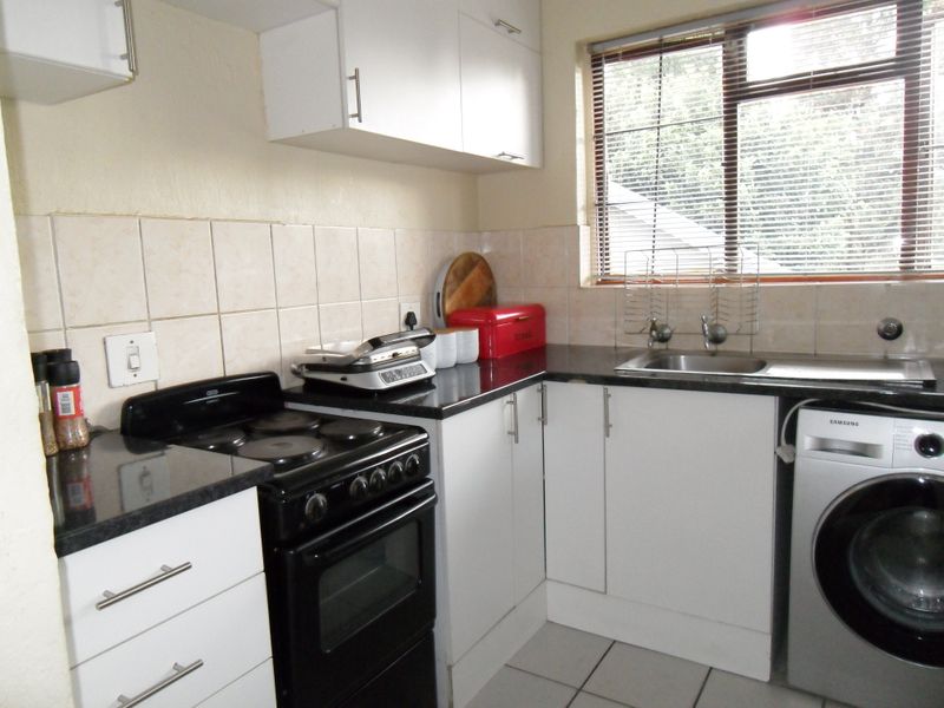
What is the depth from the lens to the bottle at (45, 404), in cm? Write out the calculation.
Edge pixels: (38, 353), (51, 455)
Real span across the view ≈ 21.6 cm
Span in the image = √((51 − 38)² + (455 − 353)²) = 103 px
Focal length ≈ 650 px
Depth = focal length × real span ÷ span in the image = 650 × 21.6 ÷ 103 = 136.3 cm
